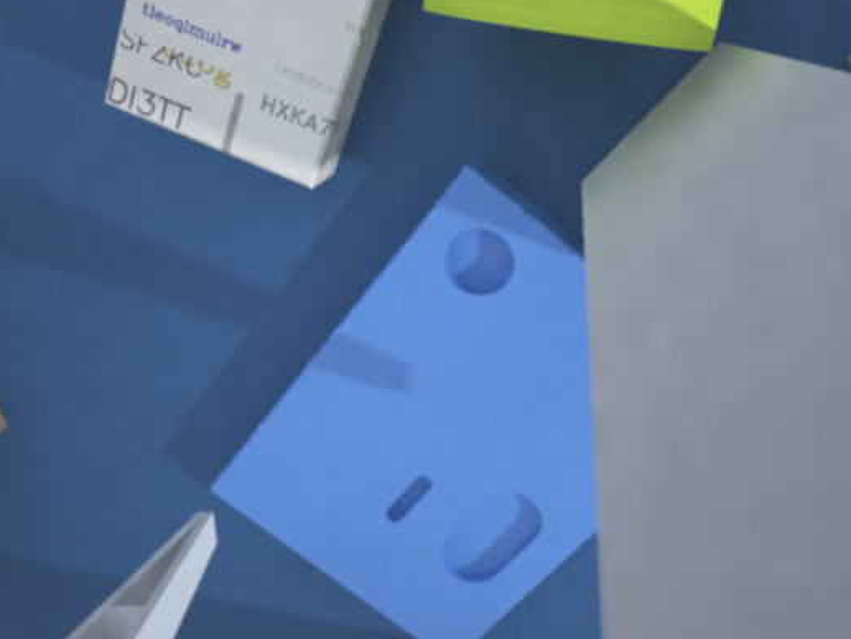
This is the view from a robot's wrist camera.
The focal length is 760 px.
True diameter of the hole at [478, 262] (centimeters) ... 1.5
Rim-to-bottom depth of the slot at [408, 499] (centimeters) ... 0.3
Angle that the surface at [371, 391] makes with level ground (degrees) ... 0
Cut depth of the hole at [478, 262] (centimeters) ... 0.4
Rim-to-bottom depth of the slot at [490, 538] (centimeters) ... 0.3
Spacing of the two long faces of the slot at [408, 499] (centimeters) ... 0.4
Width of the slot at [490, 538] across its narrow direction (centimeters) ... 1.5
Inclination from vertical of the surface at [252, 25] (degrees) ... 90
